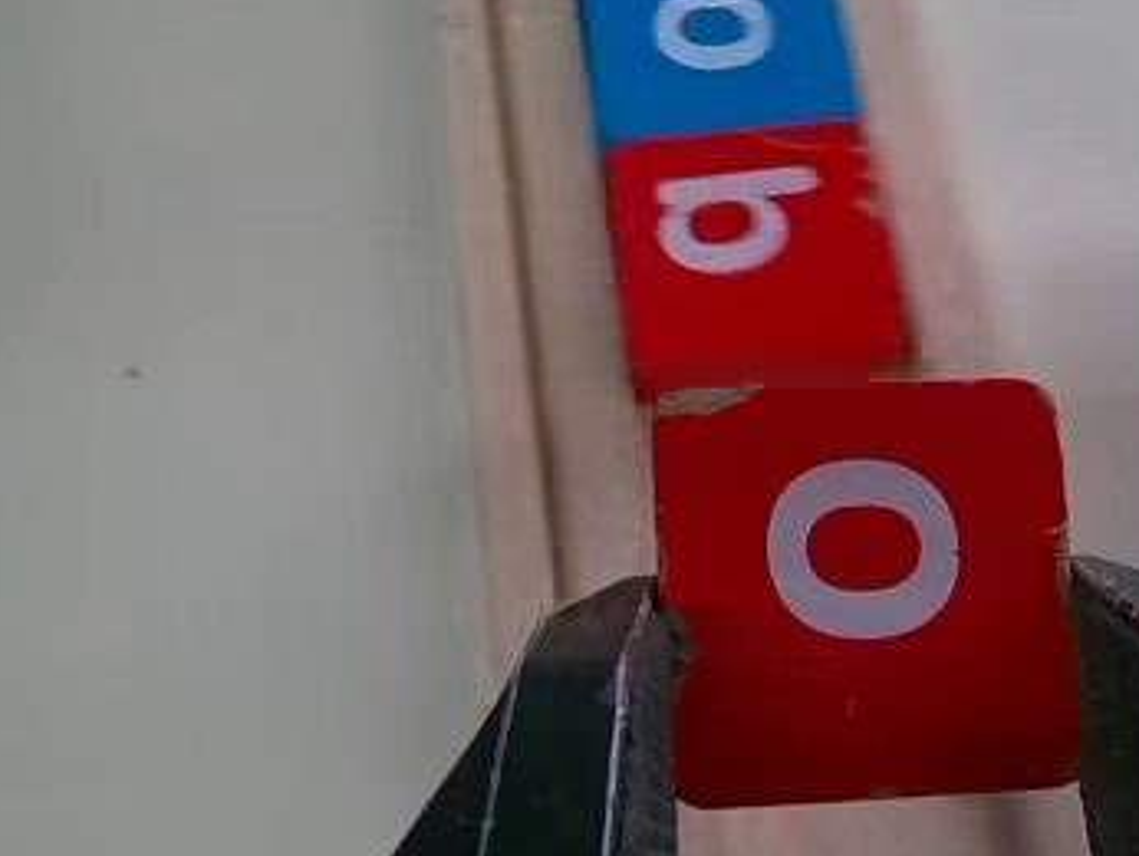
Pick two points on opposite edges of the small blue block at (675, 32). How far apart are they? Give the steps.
True size: about 3.1 cm
Edges: (588, 42), (836, 15)
Size in pixels = sqrt((836 - 588)^2 + (42 - 15)^2) = 249 px
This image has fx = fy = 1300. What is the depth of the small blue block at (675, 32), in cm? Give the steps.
Depth = focal length * true size / size in pixels = 1300 * 3.1 / 249 = 16.2 cm
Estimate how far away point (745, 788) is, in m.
0.096
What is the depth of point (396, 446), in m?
0.146
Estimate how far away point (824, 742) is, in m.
0.094
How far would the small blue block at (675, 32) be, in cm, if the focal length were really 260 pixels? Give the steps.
Depth = focal length * true size / size in pixels = 260 * 3.1 / 249 = 3.2 cm
